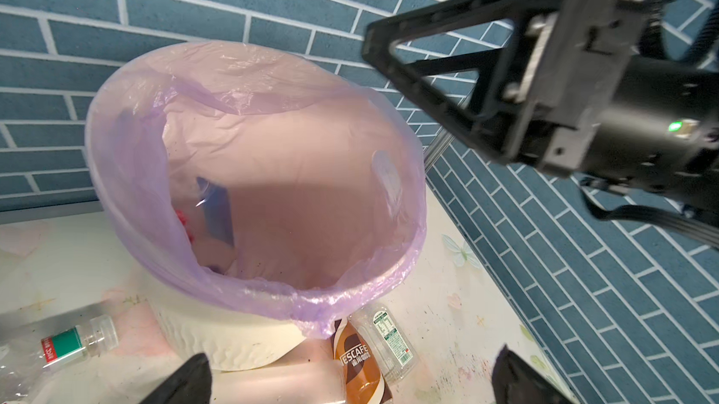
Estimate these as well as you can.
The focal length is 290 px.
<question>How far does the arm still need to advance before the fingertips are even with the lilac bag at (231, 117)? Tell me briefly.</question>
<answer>Approx. 284mm.</answer>
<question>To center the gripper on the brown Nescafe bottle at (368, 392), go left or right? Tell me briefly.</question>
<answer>Right.</answer>
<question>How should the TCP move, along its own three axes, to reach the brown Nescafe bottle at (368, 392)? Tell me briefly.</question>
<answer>Move 27mm to the right, 298mm down and 172mm forward.</answer>
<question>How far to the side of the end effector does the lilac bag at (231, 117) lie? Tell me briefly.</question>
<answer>137mm to the left, roughly.</answer>
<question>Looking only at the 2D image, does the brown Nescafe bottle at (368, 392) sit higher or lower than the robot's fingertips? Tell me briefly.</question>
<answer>The brown Nescafe bottle at (368, 392) is lower in the 2D image.</answer>
